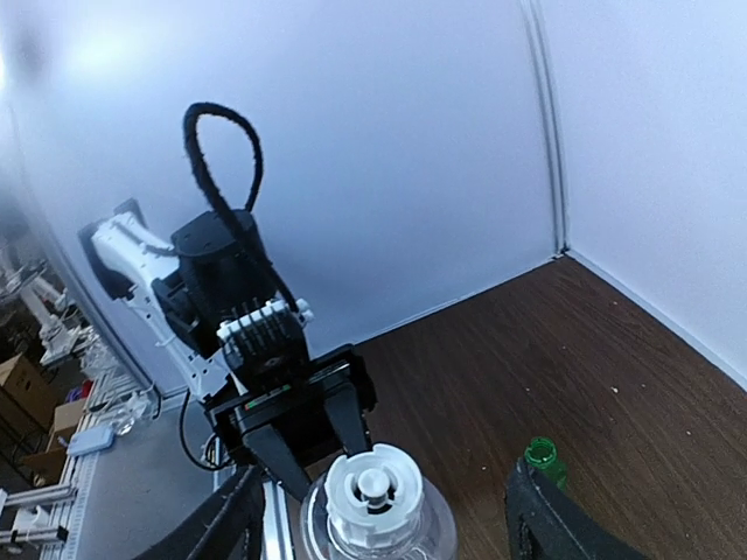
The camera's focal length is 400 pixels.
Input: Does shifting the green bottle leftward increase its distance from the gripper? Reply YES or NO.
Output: NO
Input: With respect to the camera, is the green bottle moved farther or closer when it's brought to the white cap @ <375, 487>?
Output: Closer
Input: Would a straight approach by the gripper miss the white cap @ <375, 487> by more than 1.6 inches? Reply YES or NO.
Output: NO
